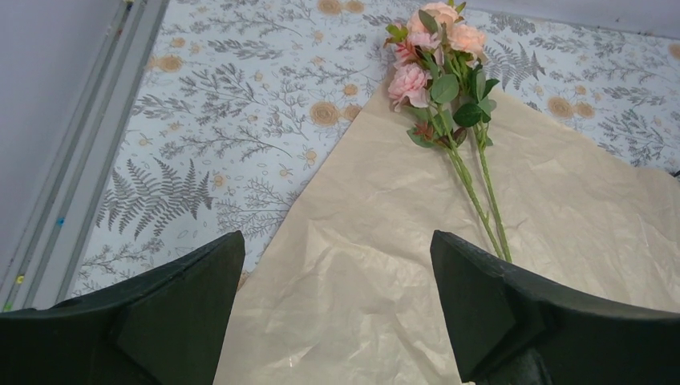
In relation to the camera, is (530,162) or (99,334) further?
(530,162)

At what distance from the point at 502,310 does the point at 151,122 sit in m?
0.462

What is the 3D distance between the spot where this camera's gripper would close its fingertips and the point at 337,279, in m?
0.243

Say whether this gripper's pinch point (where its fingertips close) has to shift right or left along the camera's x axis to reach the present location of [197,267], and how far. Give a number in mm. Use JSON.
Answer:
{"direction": "left", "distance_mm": 40}

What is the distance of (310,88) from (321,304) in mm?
287

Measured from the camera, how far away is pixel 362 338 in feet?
1.153

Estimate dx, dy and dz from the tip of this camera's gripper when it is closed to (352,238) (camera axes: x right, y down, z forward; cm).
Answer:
(1.5, 3.0, 25.0)

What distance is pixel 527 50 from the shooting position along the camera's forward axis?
0.554m

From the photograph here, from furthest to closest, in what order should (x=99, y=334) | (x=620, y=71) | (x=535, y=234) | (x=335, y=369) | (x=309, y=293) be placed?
(x=620, y=71), (x=535, y=234), (x=309, y=293), (x=335, y=369), (x=99, y=334)

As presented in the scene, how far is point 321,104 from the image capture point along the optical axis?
47.0cm

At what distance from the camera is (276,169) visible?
0.427 meters

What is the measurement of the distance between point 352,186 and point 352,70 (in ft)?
0.599

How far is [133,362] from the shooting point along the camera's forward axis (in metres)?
0.071

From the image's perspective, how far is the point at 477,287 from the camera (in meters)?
0.098

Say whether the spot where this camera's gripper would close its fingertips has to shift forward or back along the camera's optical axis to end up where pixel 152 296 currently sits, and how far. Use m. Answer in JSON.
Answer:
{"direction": "back", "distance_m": 0.071}

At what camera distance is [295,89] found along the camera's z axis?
474mm

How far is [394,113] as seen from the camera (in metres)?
0.475

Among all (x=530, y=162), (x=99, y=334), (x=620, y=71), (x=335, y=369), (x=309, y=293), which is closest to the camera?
(x=99, y=334)

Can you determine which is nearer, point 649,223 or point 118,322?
point 118,322

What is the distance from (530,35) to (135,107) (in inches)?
24.11

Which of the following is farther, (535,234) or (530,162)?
(530,162)

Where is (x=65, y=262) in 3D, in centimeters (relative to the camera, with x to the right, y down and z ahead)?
(-29.9, 7.2, 36.9)

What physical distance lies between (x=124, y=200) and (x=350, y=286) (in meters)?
0.275

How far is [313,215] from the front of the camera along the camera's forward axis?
405 mm

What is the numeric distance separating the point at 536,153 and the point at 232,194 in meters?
0.411

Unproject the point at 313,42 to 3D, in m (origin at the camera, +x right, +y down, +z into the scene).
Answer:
(-0.042, -0.228, 0.508)

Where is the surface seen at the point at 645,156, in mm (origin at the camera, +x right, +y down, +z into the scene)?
(447, -58, 502)
